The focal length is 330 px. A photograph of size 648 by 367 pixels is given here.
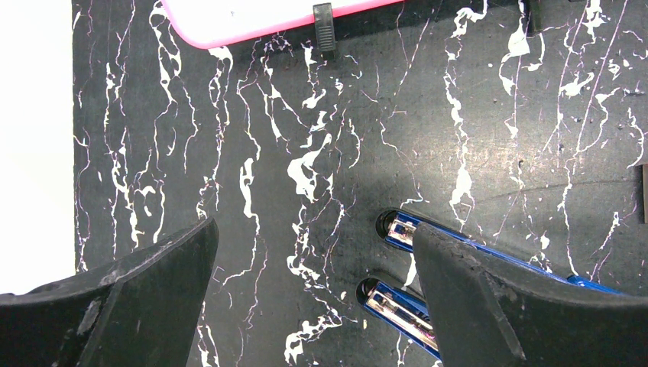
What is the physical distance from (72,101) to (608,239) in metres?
0.492

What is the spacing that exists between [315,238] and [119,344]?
20.6 centimetres

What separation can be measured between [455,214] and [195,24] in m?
0.245

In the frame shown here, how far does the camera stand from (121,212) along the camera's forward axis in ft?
1.091

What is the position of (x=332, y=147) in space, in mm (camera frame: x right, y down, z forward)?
(12, -32, 274)

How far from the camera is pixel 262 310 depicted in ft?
0.960

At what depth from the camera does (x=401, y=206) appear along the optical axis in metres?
0.259

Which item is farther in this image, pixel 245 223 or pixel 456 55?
pixel 245 223

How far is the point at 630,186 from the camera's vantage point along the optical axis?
0.219 m

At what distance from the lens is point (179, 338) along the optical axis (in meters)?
0.111

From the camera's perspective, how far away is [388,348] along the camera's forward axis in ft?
0.865

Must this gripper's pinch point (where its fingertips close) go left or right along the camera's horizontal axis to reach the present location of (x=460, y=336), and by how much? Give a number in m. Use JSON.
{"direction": "right", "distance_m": 0.046}

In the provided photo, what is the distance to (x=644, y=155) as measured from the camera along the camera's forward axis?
217mm

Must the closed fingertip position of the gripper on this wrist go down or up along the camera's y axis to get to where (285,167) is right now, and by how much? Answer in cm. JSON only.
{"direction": "up", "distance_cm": 3.5}

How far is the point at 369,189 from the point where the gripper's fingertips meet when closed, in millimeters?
125

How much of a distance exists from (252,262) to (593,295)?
0.849 feet

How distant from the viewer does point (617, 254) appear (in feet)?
0.728

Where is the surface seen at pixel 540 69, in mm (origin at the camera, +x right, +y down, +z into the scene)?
(159, -84, 233)

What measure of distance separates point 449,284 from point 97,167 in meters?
0.361

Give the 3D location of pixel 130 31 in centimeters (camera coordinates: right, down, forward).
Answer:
(-18.8, -15.5, 32.7)

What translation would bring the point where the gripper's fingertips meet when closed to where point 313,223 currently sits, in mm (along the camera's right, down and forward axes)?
(-1, 13, 129)

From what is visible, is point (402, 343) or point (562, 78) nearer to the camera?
point (562, 78)

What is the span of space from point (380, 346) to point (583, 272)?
15.6 cm

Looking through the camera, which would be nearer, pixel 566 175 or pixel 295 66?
pixel 566 175

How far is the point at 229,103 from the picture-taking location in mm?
298
